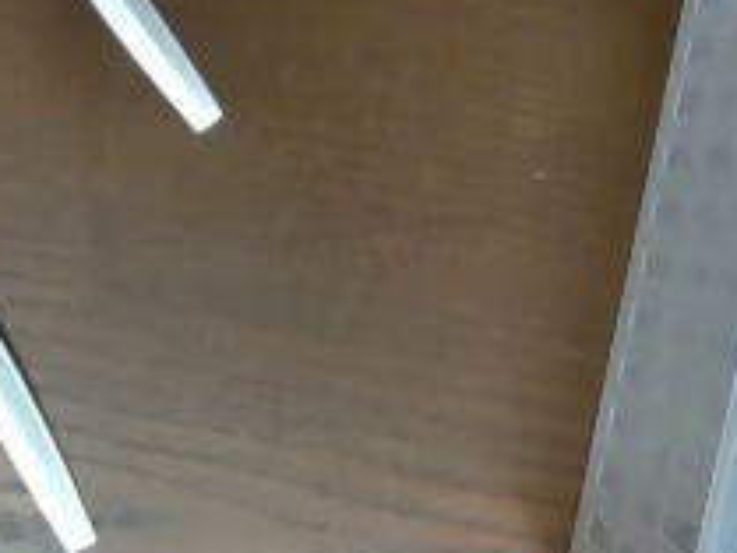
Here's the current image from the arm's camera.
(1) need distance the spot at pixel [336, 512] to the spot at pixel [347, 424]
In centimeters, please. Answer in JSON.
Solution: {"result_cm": 2.3}
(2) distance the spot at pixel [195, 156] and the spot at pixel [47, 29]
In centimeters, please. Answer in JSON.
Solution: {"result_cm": 4.7}
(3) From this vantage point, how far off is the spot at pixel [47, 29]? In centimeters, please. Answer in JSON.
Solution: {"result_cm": 27.0}
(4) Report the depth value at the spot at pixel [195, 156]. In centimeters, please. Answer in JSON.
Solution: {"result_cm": 28.0}
